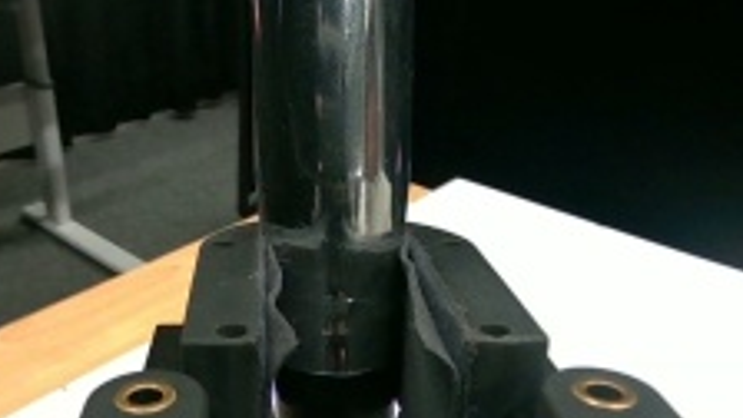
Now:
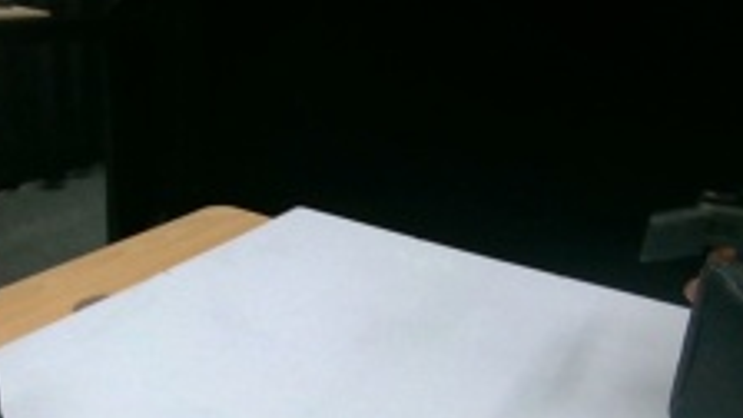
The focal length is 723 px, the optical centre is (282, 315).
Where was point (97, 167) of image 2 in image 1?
[228, 97]
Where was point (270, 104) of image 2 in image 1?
[417, 41]
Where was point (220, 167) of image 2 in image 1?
hidden
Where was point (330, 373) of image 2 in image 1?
hidden
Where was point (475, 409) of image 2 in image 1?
out of view
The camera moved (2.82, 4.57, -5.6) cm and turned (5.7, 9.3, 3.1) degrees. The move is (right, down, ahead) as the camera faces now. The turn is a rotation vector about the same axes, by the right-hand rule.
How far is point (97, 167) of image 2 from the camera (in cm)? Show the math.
Same point in image 1: (228, 97)
Lens distortion: small
Corrected for the turn = (228, 97) rotated by (-5.7, -9.3, -3.1) degrees = (100, 175)
Shift in y = 175 − 167 = 8 px, too small to triangulate
Depth ≈ 285.5 cm
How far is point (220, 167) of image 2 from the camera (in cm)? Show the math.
Same point in image 1: hidden, so can't triangulate
Depth ≈ 155.5 cm
